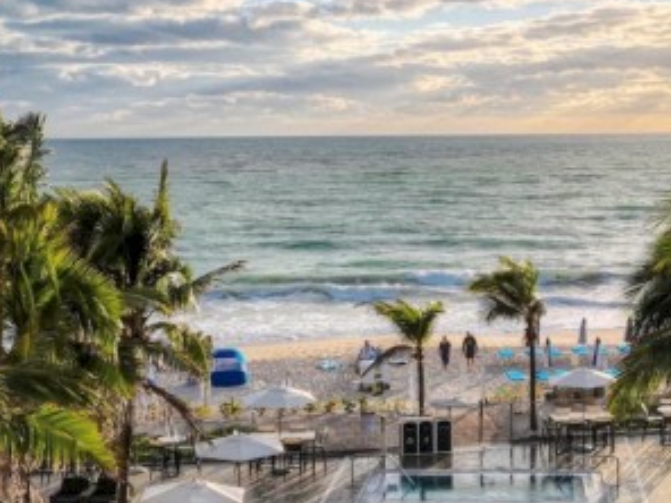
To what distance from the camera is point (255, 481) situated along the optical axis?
24.3 m

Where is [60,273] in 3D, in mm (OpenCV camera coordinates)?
(-3176, 262, 14133)

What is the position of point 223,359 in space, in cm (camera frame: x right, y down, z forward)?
(-305, 297, 3275)

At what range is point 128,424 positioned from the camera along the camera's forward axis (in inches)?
708

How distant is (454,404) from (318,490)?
5687mm

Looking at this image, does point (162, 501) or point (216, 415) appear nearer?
point (162, 501)

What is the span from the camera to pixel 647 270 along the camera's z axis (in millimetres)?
19956

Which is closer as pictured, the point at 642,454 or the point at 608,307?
the point at 642,454

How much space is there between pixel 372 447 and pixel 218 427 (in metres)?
4.25

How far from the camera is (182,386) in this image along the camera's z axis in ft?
107

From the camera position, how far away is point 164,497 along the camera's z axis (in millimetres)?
19219

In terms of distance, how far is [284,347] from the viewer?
45.9 metres

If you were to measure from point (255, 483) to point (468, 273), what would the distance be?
45.5 meters

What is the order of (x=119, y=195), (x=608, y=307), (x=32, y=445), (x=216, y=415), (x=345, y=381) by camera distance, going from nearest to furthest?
(x=32, y=445)
(x=119, y=195)
(x=216, y=415)
(x=345, y=381)
(x=608, y=307)

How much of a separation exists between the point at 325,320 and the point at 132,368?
3805cm

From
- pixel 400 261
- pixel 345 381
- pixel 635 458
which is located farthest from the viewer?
pixel 400 261

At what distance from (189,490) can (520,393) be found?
599 inches

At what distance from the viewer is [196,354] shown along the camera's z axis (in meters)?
17.9

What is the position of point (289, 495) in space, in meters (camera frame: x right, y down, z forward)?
(-0.91, 4.78, 23.13)

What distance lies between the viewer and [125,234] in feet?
58.8

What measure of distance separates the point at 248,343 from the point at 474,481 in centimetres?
2777

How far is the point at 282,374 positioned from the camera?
124 ft

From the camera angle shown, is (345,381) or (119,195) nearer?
(119,195)
